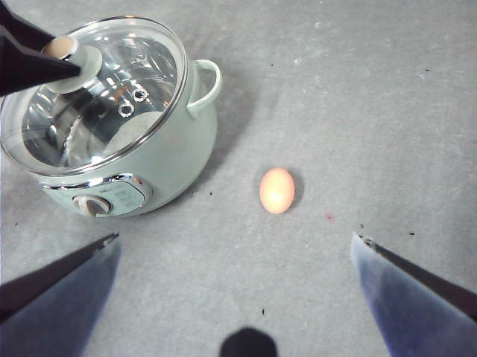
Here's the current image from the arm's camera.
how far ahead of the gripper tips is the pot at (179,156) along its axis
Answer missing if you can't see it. approximately 26.0 centimeters
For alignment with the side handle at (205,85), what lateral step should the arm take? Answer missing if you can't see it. 4.6 centimeters to the left
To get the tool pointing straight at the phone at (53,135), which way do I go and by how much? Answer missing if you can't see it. missing
